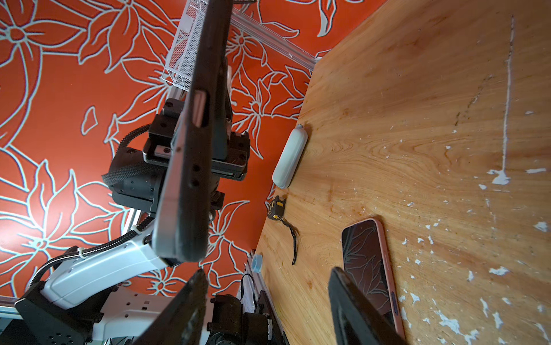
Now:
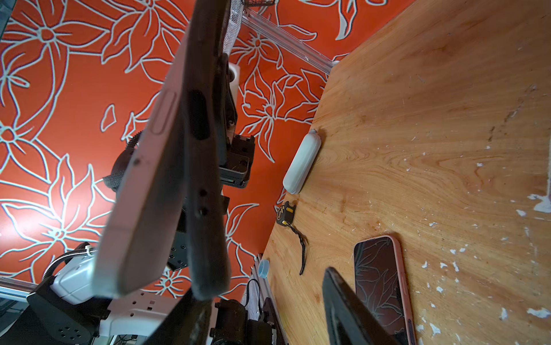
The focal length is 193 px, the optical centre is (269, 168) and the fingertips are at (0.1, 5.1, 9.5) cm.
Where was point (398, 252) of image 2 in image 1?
[381, 233]
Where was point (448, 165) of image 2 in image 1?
[421, 149]
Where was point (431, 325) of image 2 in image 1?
[411, 294]
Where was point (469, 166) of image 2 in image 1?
[440, 149]
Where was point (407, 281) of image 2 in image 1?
[390, 258]
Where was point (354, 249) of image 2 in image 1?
[342, 235]
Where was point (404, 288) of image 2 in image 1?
[387, 264]
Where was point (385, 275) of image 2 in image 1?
[372, 260]
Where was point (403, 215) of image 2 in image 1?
[384, 199]
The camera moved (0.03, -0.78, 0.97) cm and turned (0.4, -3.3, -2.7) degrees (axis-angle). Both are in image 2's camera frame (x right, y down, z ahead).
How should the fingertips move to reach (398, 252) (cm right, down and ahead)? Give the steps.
In image 1: (381, 233)
Lens distortion: small
With the camera's turn undone = (381, 233) rotated by (-0.4, 3.3, 2.7) degrees = (393, 243)
Shift in y = 243 - 252 = -9 px, too small to triangulate
Depth by eye ≈ 24.5 cm
Right of the camera ≈ 16.4 cm
Down from the camera ≈ 10.0 cm
Offset = (right, down, depth) - fingertips = (16.4, 10.0, 24.5) - (0.1, 5.1, 9.5) = (16.3, 4.9, 15.0) cm
If I closed now, would that point be between the fingertips? no
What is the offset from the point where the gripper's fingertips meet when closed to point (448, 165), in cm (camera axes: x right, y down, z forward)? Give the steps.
In image 1: (421, 149)
Lens distortion: small
With the camera's turn undone = (421, 149) rotated by (-0.4, 3.3, 2.7) degrees = (441, 157)
Shift in y = 157 - 165 = -8 px, too small to triangulate
Depth by eye ≈ 23.3 cm
Right of the camera = (x - centre x) · depth / focal length = (448 - 269) · 23.3 / 193 = 21.6 cm
Down from the camera = (y - centre y) · depth / focal length = (165 - 168) · 23.3 / 193 = -0.4 cm
Offset = (right, down, depth) - fingertips = (21.6, -0.4, 23.3) - (0.1, 5.1, 9.5) = (21.5, -5.5, 13.8) cm
If I closed now, would that point be between the fingertips? no
